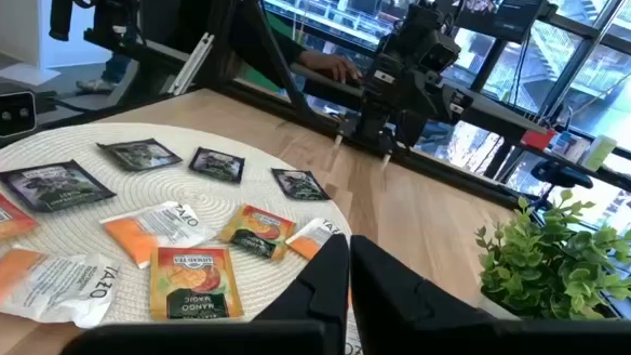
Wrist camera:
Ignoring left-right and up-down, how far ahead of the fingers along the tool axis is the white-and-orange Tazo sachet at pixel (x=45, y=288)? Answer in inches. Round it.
~4 in.

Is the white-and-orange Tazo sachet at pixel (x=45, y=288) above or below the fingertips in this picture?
Below.

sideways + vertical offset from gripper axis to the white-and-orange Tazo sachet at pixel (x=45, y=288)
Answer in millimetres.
Left 187 mm and down 84 mm.

